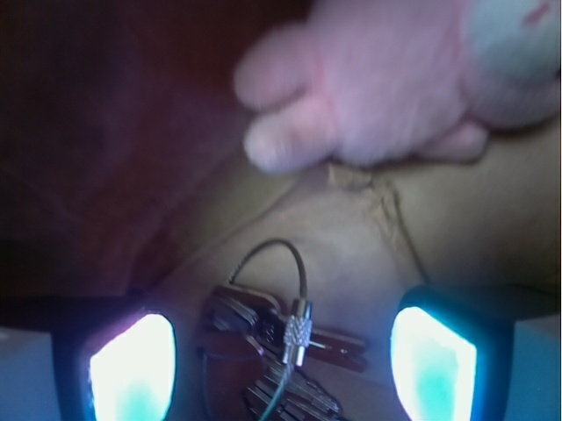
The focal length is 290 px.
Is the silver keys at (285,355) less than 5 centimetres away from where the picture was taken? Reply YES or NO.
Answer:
NO
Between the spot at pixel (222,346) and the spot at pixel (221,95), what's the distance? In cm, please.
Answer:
8 centimetres
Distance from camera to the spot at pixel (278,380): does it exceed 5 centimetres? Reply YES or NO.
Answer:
YES
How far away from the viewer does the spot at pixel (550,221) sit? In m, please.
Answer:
0.06 metres
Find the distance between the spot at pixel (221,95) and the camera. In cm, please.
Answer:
8 centimetres
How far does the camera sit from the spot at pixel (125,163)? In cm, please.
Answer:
7 centimetres
